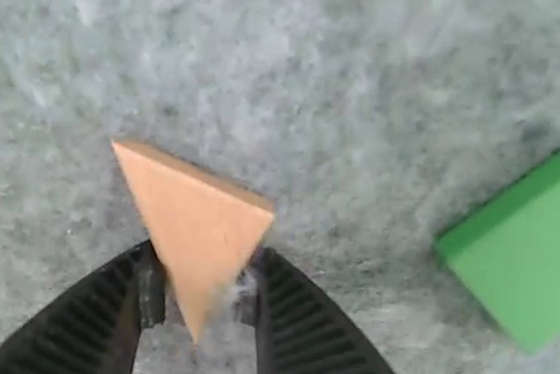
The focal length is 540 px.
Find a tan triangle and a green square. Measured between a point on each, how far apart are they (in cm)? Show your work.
Tan triangle: pixel (195, 222), depth ≈ 10.8 cm
Green square: pixel (524, 246), depth ≈ 11.5 cm
Gap in the image plane ≈ 6.9 cm
Depth gap = 11.5 − 10.8 = 0.7 cm
Straight-line distance = √(gap in the image plane² + depth gap²) = √(6.9² + 0.7²) = 6.9 cm
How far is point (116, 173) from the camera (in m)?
0.112
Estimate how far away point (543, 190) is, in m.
0.111
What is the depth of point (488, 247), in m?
0.115
